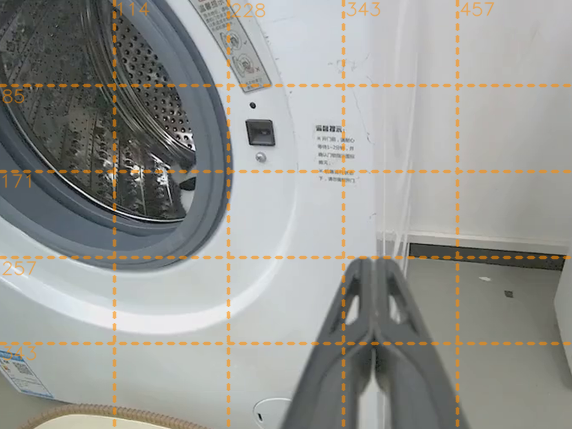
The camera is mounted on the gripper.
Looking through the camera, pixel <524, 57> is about twenty-six inches away.
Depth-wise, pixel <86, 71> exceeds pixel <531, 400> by five inches.
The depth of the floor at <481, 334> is twenty-eight inches.
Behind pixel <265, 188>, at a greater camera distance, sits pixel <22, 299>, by seven inches.
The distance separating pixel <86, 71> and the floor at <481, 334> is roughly thirty-one inches.
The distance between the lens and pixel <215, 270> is eighteen inches.
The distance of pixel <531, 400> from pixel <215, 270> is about twenty-one inches.
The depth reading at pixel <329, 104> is twelve inches.
